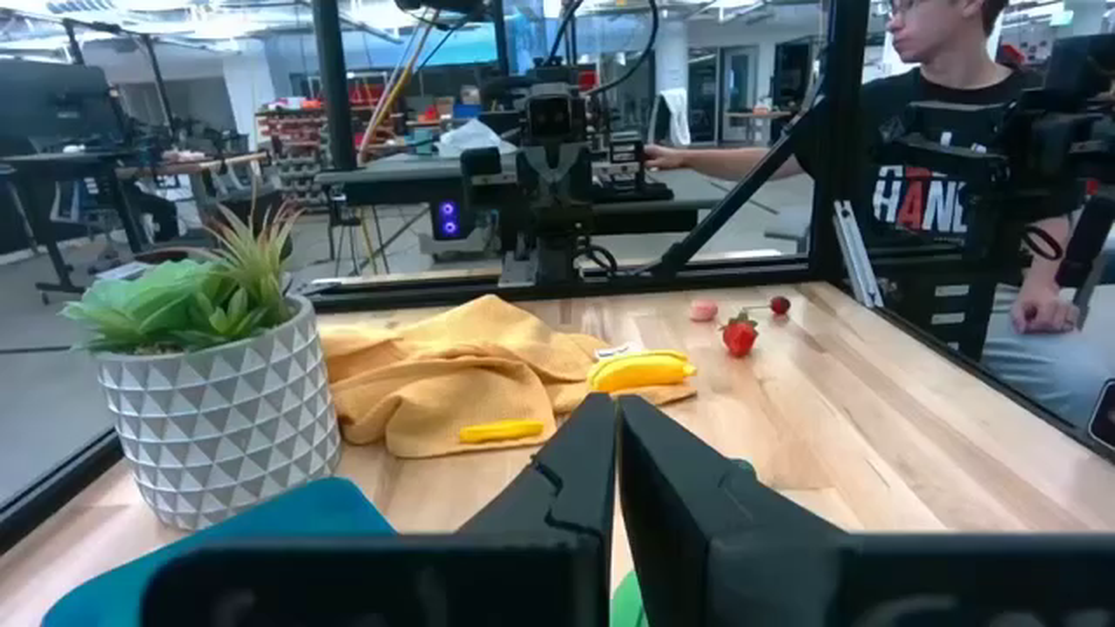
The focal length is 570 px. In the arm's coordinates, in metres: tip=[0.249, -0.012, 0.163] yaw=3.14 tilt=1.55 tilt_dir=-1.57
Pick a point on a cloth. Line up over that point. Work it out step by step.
Cloth: at (478, 366)
Where the gripper would land: below the picture
Offset right in the picture ≈ -0.090 m
Offset up in the picture ≈ 0.327 m
Picture right, in the arm's axes = (cos(yaw), sin(yaw)) = (cos(3.14), sin(3.14)) = (-1.000, 0.002)
Picture up, in the arm's axes = (-sin(yaw), cos(yaw)) = (-0.002, -1.000)
Move = offset right × picture right + offset up × picture up = -0.090 × (-1.000, 0.002) + 0.327 × (-0.002, -1.000) = (0.089, -0.327) m
New position = tip + move = (0.249, -0.012) + (0.089, -0.327) = (0.338, -0.339) m
Length of the move = √(0.089² + (-0.327)²) = 0.339 m
Lined up before the move (within 0.02 m)? 0.339 ≥ 0.02, so no
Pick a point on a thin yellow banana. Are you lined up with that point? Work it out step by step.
Thin yellow banana: at (645, 368)
Where the gripper would land: below the picture
Offset right in the picture ≈ 0.049 m
Offset up in the picture ≈ 0.330 m
Picture right, in the arm's axes = (cos(yaw), sin(yaw)) = (cos(3.14), sin(3.14)) = (-1.000, 0.002)
Picture up, in the arm's axes = (-sin(yaw), cos(yaw)) = (-0.002, -1.000)
Move = offset right × picture right + offset up × picture up = 0.049 × (-1.000, 0.002) + 0.330 × (-0.002, -1.000) = (-0.050, -0.330) m
New position = tip + move = (0.249, -0.012) + (-0.050, -0.330) = (0.199, -0.342) m
Length of the move = √((-0.050)² + (-0.330)²) = 0.334 m
Lined up (within 0.02 m)? 0.334 ≥ 0.02, so no
